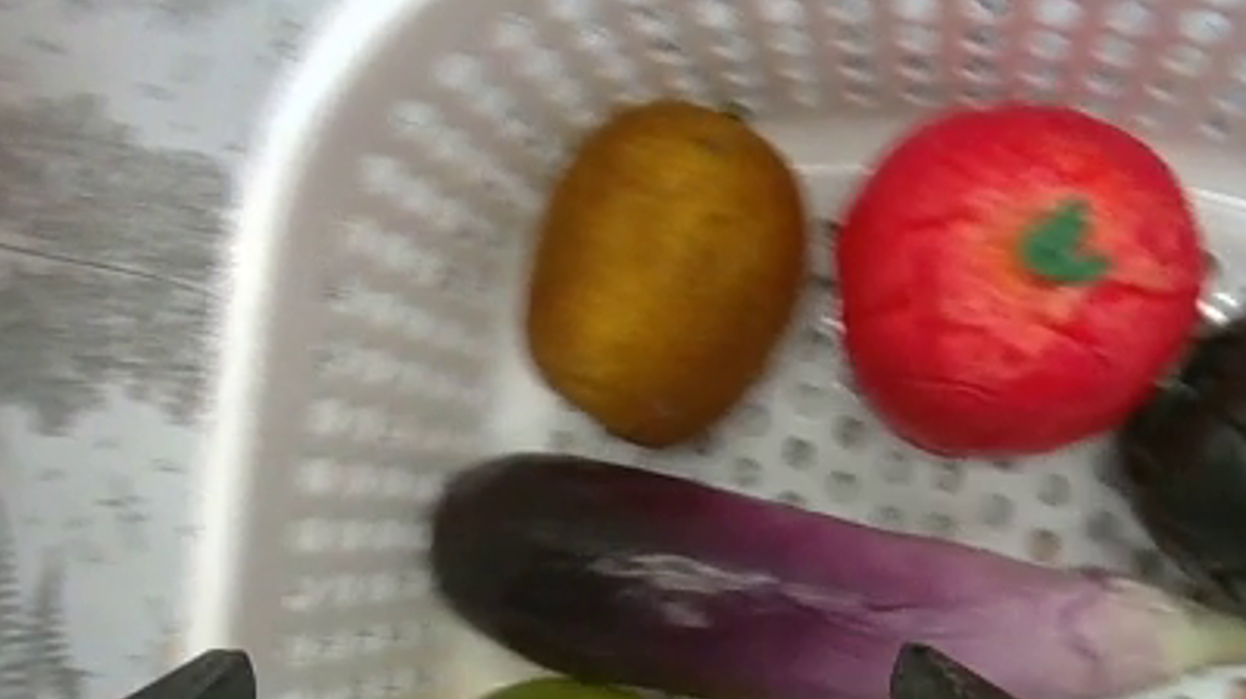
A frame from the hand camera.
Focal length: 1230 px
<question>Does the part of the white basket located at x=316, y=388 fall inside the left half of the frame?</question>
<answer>Yes</answer>
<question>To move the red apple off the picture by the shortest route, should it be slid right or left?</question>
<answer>Right</answer>
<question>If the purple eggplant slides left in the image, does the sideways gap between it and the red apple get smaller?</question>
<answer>No</answer>
